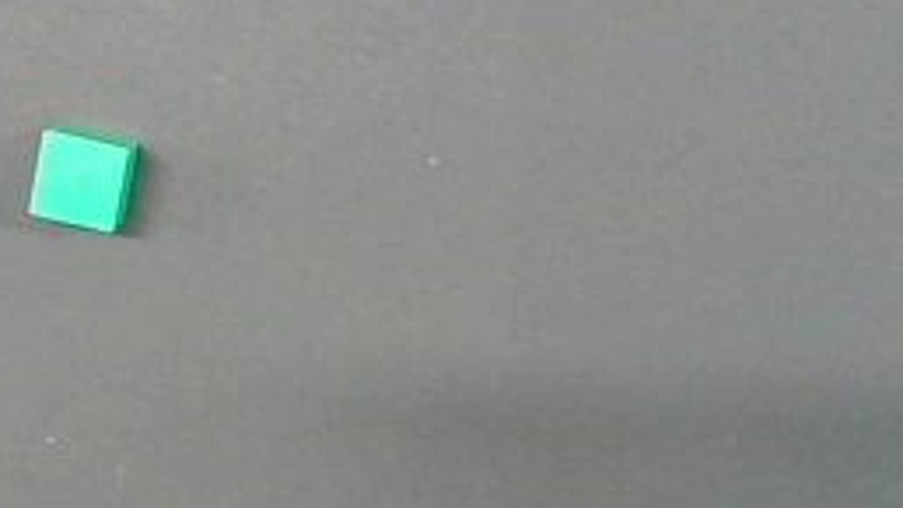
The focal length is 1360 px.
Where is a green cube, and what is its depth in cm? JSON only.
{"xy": [89, 169], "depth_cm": 56.2}
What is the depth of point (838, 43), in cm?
56.6
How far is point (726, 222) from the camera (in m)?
0.588
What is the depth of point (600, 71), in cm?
57.1
